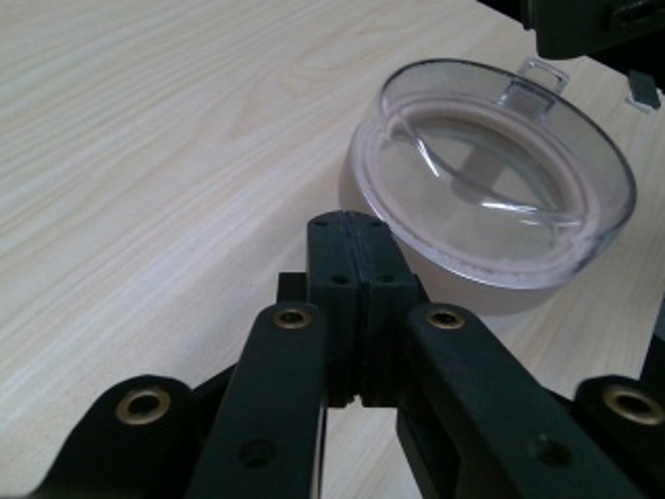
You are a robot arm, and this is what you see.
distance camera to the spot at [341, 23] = 354mm
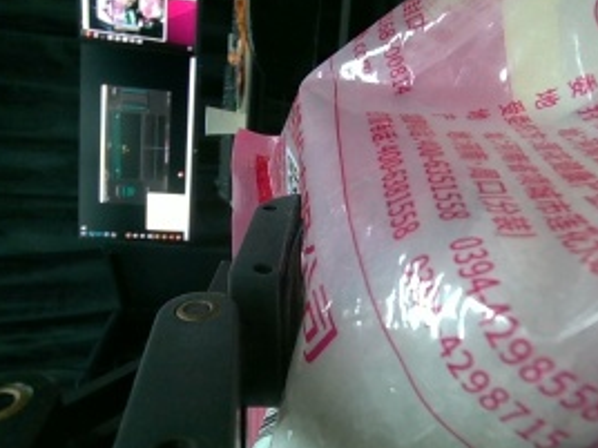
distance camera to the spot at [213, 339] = 72mm
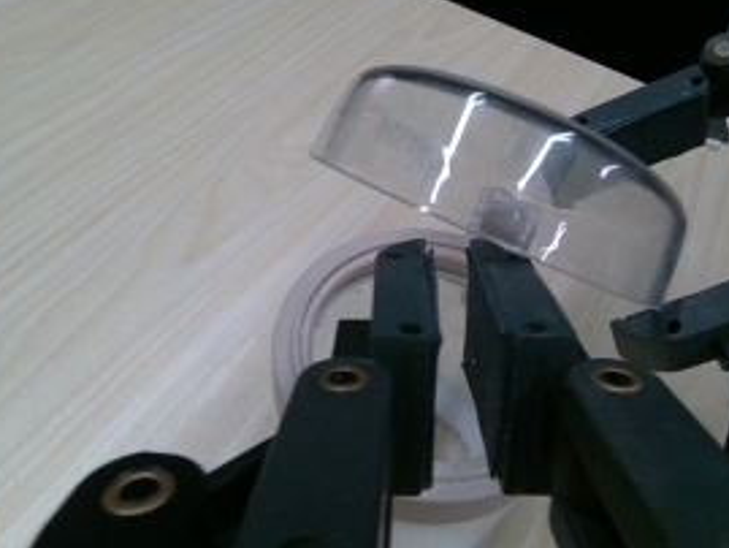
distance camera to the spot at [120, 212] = 291mm
